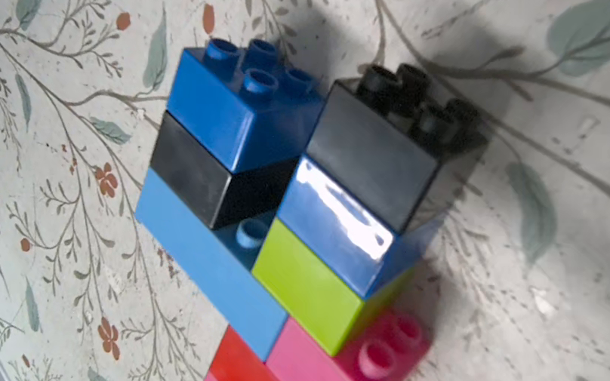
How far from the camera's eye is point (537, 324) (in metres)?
0.127

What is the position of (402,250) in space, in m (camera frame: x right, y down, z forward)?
(0.024, 0.013, 0.122)

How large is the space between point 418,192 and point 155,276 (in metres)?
0.152

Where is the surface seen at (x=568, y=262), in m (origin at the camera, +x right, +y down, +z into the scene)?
(0.065, 0.017, 0.119)

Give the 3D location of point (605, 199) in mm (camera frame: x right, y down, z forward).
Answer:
(70, 2, 110)

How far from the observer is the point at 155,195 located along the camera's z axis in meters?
0.166

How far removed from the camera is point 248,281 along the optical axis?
147 mm

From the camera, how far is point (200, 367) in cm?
22.0

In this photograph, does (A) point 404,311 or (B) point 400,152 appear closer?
(B) point 400,152

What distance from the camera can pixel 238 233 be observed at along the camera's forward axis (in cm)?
15.2

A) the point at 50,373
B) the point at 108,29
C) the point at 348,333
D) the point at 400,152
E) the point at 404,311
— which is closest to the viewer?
the point at 400,152

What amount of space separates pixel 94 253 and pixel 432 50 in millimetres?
191

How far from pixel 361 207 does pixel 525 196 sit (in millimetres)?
42

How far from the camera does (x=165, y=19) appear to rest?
7.62 inches

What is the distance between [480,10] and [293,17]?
6.1 cm

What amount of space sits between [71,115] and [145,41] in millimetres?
64

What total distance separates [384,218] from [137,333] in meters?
0.168

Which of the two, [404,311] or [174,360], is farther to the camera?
[174,360]

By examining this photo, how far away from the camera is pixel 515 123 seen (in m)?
0.120

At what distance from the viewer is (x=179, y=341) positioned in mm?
225

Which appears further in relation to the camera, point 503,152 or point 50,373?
point 50,373

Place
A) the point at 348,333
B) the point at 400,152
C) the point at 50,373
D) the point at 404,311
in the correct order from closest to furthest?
the point at 400,152
the point at 348,333
the point at 404,311
the point at 50,373

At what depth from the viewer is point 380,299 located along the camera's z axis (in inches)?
5.28
